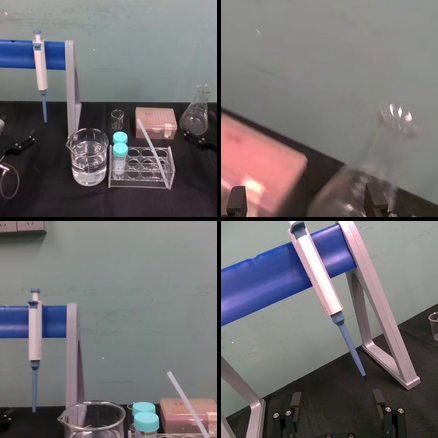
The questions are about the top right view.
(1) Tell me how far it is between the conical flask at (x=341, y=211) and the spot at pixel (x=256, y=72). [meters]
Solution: 0.499 meters
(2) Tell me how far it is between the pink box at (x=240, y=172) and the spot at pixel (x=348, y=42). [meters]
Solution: 0.429 meters
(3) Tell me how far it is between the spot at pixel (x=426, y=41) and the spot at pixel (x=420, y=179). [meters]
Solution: 0.313 meters
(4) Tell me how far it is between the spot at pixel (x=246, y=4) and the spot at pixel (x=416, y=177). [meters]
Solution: 0.558 meters
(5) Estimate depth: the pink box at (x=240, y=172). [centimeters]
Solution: 28.3 centimeters
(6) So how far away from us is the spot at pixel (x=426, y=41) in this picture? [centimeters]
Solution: 60.4 centimeters
